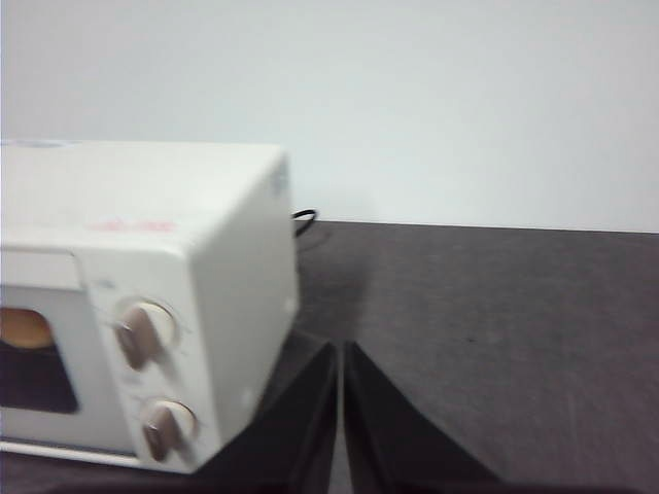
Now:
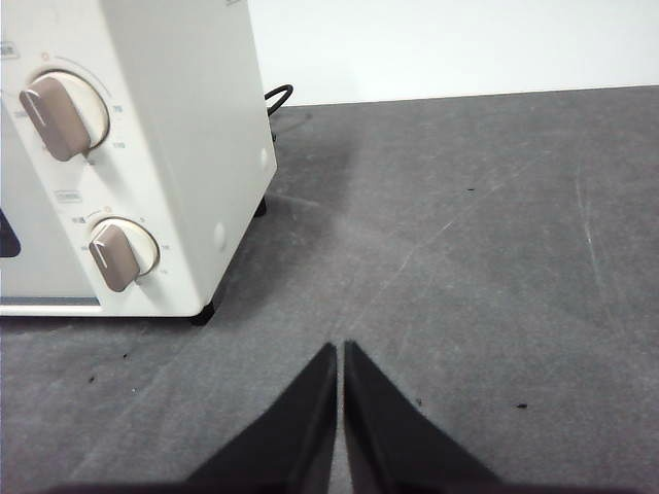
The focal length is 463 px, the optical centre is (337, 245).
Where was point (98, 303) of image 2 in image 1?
[136, 456]
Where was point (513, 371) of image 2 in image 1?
out of view
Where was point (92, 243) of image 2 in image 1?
[145, 423]
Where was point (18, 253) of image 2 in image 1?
[80, 413]
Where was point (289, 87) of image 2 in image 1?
[315, 212]
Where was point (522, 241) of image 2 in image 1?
[512, 408]
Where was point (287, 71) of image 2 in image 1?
[312, 192]
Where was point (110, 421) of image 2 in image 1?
out of view
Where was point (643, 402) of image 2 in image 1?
out of view
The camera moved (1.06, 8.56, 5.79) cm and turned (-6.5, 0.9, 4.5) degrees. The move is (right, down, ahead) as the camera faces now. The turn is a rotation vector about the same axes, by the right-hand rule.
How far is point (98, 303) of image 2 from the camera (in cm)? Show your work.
In image 1: (136, 456)
Lens distortion: small
Without the rotation = (136, 456) rotated by (6.5, -0.9, -4.5) degrees = (151, 411)
Parallax in y = 411 - 303 = 108 px
Pixels from centre = 411 - 245 = 166 px
Depth = (focal length * move down - pixels from centre * move ahead) / parallax = (463 * 8.56 - 166 * 5.79) / 108 = (3963.28 - 961.14) / 108 = 3002.14 / 108 = 27.8 cm
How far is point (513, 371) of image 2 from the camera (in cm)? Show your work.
In image 1: out of view, so can't triangulate
Depth ~ 25.8 cm
